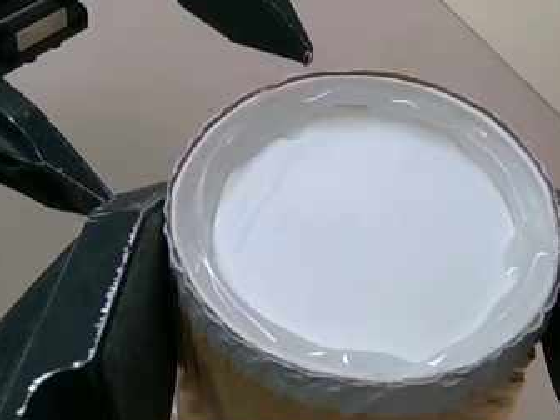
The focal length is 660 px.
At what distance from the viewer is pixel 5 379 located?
0.207 feet

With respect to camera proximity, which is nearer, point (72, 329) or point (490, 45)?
point (72, 329)

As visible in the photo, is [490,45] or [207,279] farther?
[490,45]

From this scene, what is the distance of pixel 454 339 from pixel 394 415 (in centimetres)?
1.1

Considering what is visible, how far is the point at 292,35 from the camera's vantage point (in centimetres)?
19.2

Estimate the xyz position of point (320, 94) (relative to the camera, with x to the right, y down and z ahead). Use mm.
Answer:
(7, -19, 105)

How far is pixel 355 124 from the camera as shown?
4.03 inches

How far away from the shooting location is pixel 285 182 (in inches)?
3.75

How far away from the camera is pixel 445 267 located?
8.5cm

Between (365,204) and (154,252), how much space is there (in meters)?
0.029

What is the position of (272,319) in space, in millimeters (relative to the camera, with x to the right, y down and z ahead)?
(-1, 13, 81)

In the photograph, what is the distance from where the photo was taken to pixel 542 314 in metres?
0.078

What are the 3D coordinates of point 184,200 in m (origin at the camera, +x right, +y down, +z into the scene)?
(-0.013, -0.001, 0.092)

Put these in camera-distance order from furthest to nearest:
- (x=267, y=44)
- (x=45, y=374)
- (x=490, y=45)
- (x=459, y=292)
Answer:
(x=490, y=45), (x=267, y=44), (x=459, y=292), (x=45, y=374)

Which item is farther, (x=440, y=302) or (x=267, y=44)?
(x=267, y=44)

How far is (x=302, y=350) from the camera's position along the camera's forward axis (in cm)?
7.8

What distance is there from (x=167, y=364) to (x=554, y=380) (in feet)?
0.175

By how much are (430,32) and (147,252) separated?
35.9 centimetres

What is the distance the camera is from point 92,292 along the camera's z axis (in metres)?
0.071

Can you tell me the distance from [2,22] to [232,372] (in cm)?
15.6

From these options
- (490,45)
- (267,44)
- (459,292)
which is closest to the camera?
(459,292)

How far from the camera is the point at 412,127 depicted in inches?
3.97
